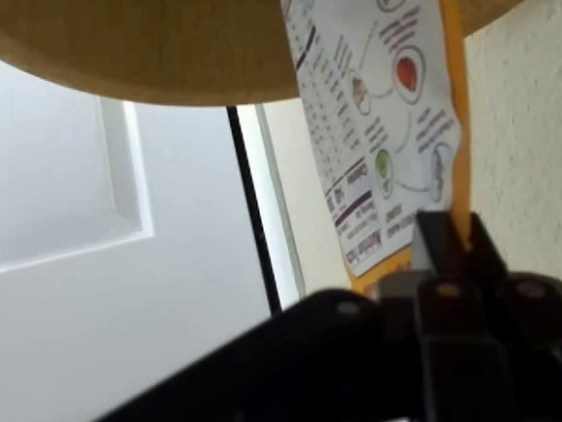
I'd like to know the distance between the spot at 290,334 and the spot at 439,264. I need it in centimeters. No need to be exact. approx 4 centimeters
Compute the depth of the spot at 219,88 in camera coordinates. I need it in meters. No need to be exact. I'd say 0.39 meters.
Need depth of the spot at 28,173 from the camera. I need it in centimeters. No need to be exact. 86 centimeters from the camera.
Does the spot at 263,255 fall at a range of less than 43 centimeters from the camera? No
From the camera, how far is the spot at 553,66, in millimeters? Roughly 390 millimeters.
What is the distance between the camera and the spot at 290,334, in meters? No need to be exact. Around 0.11 meters.
